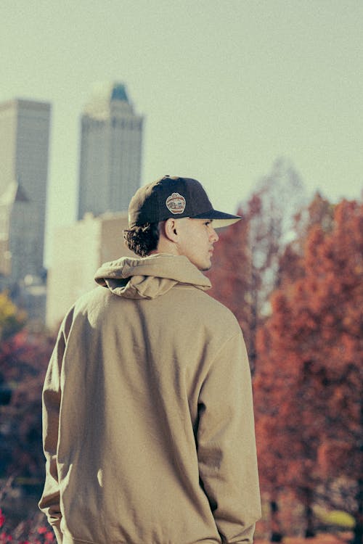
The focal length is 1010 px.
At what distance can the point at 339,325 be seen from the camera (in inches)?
717

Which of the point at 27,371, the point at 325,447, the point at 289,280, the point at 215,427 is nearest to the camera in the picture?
the point at 215,427

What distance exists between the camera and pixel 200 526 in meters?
2.80

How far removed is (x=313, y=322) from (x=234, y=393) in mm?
15580

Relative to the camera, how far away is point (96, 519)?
288cm

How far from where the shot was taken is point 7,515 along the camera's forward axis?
1706 centimetres

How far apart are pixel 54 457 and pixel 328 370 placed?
1511cm

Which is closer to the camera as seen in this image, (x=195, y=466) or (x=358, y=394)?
(x=195, y=466)

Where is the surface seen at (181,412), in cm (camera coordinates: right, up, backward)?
(0, -40, -288)

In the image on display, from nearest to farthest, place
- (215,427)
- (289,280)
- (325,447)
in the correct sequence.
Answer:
(215,427) → (325,447) → (289,280)

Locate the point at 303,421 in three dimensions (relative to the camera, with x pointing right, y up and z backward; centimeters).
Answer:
(223, -272, -1836)

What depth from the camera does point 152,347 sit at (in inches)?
114

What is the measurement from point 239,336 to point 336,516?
2428cm

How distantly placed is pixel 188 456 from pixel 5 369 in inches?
1384

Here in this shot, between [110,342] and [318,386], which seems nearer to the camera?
[110,342]

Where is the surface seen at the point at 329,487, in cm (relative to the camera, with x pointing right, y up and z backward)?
(281, -410, -1919)

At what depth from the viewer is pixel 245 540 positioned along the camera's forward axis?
9.17 feet

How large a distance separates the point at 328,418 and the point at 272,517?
9.92 feet

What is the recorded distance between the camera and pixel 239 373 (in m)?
2.88

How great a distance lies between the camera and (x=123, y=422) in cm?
294

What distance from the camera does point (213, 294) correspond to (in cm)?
2545

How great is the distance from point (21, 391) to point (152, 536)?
26.5m
